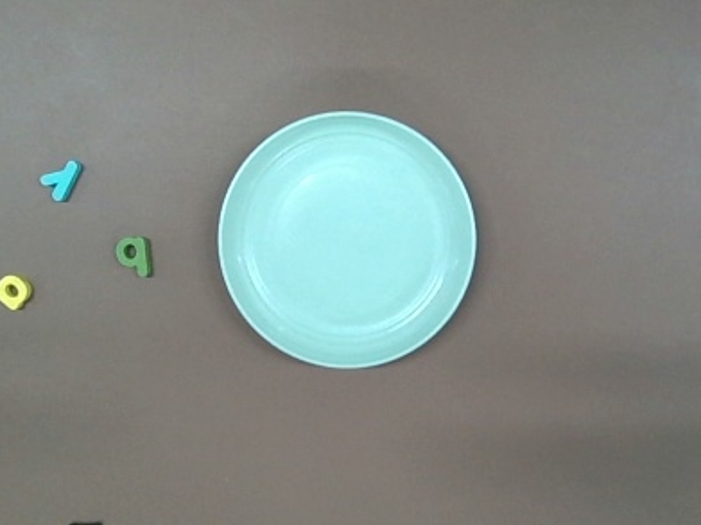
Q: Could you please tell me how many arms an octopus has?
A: An octopus has eight arms.
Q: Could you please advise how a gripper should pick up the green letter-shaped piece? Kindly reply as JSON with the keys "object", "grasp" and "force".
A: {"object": "green letter-shaped piece", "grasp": "close the fingers on opposite side edges from above", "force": "gentle"}
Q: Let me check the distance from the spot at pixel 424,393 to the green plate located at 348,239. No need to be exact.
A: Approx. 0.14 m.
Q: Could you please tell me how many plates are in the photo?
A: One plate
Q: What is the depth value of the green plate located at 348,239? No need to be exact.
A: Approx. 0.56 m.
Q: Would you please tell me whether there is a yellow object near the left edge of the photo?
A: Yes, there is.
